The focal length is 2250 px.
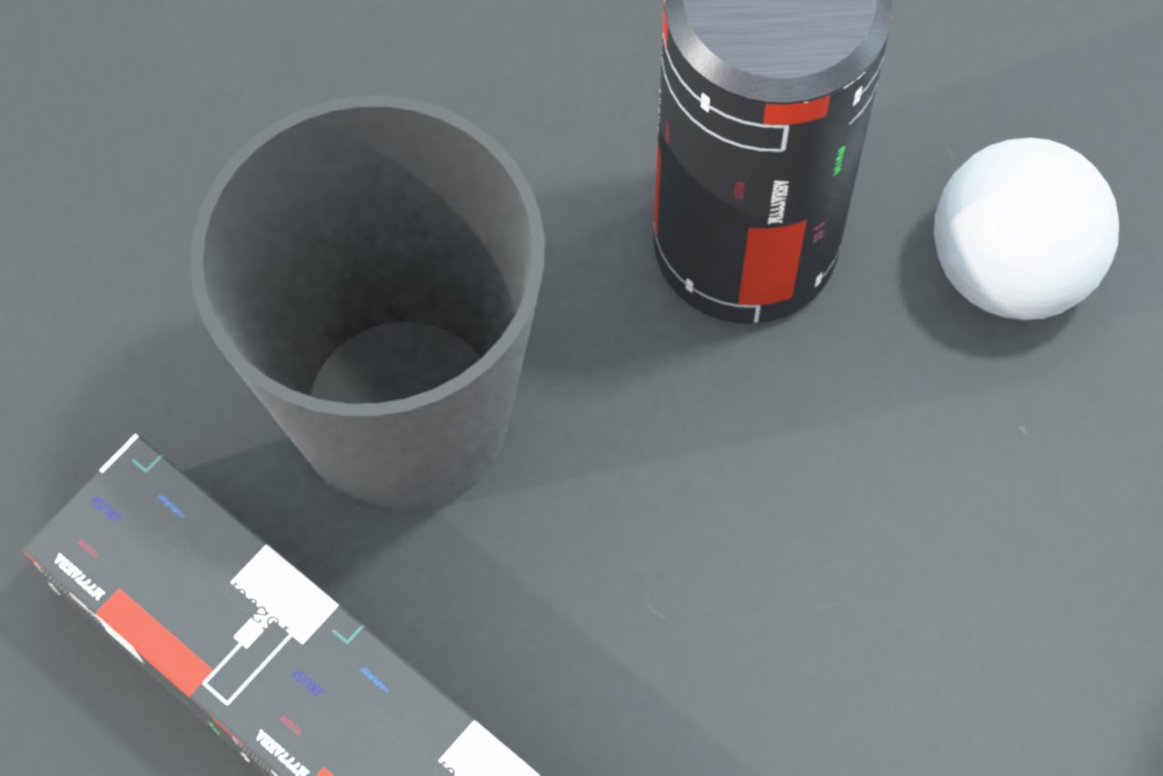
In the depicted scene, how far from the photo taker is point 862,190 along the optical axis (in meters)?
0.65

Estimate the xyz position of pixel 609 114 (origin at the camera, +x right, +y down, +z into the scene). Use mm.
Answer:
(8, -80, 660)

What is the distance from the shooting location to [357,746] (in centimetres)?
55.5

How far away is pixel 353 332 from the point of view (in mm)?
628

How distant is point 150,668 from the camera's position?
0.58 meters

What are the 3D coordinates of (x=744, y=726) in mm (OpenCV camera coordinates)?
(43, 89, 592)

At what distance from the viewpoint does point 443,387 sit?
0.52m

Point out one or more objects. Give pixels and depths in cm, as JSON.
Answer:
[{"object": "ball", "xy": [1026, 228], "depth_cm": 59.3}]

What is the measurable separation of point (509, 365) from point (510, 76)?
15.6 centimetres

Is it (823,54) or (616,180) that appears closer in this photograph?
(823,54)

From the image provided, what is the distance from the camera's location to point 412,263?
60.4cm

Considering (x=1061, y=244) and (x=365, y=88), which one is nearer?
(x=1061, y=244)

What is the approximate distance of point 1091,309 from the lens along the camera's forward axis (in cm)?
63.6

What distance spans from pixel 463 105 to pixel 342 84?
0.04m

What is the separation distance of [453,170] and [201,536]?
11.4cm

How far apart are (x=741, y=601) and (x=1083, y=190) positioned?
14.2 cm

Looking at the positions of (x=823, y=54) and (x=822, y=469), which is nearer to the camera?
(x=823, y=54)

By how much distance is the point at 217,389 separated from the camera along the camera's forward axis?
0.63 metres
